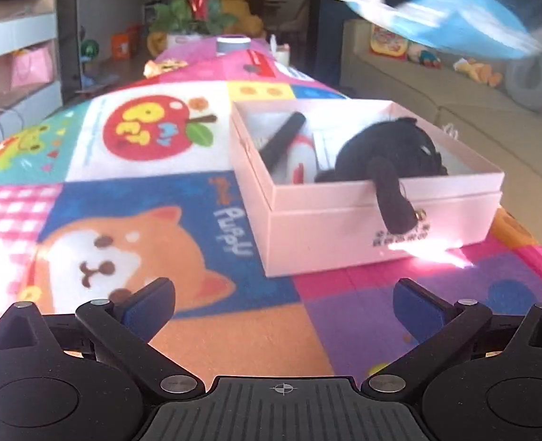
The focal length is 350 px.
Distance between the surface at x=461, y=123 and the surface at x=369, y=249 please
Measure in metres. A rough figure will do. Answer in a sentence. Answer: The segment joining the surface at x=461, y=123 and the surface at x=369, y=249 has a length of 0.99 metres.
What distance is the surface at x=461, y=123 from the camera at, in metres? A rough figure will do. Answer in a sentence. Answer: The depth of the surface at x=461, y=123 is 1.00 metres.
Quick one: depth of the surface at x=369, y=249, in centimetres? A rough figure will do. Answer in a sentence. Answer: The estimated depth of the surface at x=369, y=249 from the camera is 24 centimetres.
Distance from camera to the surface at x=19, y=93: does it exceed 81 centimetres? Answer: Yes.
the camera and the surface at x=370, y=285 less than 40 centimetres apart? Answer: Yes.
